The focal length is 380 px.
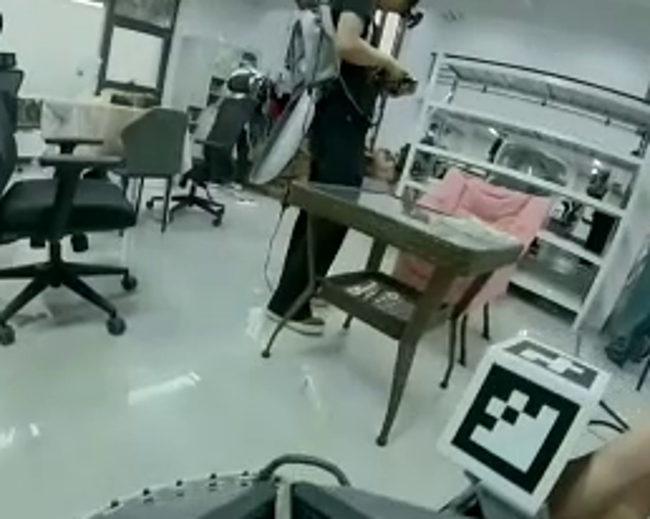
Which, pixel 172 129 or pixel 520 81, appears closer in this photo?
pixel 172 129

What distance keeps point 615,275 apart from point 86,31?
232.56 inches

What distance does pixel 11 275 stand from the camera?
1.170 meters

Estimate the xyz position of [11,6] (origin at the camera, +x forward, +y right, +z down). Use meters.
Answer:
(2.844, -3.157, -2.805)

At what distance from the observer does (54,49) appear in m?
3.344

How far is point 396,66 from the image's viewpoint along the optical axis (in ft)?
4.926

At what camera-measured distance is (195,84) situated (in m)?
4.522

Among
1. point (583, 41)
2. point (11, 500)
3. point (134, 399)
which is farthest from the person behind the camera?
point (583, 41)

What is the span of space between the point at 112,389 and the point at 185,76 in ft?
15.055

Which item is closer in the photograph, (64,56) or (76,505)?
(76,505)

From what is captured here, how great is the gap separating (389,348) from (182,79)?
4.418m

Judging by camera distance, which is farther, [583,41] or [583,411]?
[583,41]

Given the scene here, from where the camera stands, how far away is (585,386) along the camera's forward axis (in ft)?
0.554

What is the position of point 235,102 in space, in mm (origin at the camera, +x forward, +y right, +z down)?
(2836, -672, -1247)

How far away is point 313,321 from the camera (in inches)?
64.82

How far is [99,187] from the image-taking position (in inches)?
50.04

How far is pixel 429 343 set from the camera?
1869 mm

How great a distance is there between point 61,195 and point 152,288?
0.736 metres

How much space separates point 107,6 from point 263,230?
3.465m

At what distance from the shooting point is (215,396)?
1.082 meters

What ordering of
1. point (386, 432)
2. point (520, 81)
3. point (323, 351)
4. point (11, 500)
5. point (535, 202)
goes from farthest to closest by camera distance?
point (520, 81), point (535, 202), point (323, 351), point (386, 432), point (11, 500)

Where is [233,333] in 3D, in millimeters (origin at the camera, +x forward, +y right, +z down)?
(1445, -360, 293)

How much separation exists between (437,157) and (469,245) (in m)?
3.058
